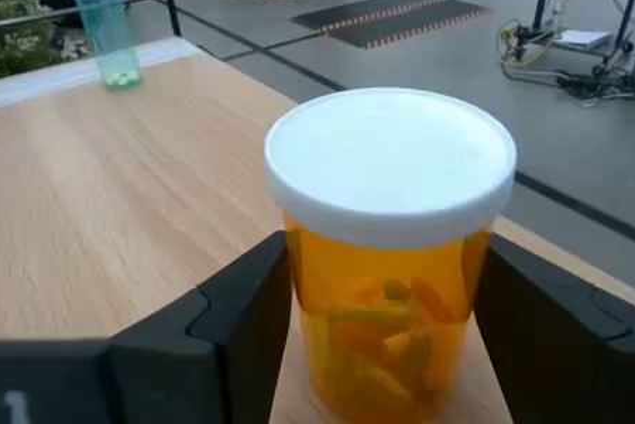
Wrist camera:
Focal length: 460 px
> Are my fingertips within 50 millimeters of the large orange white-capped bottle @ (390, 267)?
yes
